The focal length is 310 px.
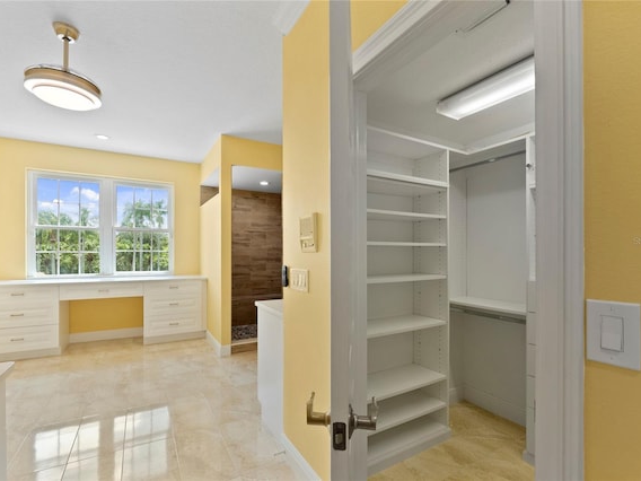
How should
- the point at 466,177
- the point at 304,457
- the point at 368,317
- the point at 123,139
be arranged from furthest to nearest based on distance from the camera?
1. the point at 123,139
2. the point at 466,177
3. the point at 368,317
4. the point at 304,457

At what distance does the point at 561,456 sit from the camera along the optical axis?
65cm

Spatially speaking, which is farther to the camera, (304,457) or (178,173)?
(178,173)

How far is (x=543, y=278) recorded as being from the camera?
675 mm

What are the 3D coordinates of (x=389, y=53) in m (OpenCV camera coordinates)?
(0.27, -0.72, 1.19)

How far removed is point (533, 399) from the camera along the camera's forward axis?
1.94 metres

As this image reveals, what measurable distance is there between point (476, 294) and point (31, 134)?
538 centimetres

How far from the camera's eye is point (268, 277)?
5.39 metres

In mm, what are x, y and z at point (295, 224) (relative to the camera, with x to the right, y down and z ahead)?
(-156, -98, 1834)

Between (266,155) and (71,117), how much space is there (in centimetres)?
216

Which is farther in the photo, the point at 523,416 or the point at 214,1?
the point at 523,416

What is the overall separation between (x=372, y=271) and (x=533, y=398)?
1.24m

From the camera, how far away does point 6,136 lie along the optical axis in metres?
3.73

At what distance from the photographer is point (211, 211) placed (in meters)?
4.23

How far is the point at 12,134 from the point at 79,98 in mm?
2490

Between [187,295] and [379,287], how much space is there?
3.16 meters

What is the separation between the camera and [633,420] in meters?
0.58

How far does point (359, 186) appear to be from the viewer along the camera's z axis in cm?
151

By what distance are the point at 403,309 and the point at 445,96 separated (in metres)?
1.49

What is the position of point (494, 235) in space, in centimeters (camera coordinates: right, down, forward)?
(148, -4, 266)

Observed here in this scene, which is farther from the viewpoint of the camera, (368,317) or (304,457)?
(368,317)

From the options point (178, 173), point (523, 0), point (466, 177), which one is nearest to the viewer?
point (523, 0)

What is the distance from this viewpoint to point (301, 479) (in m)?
1.70
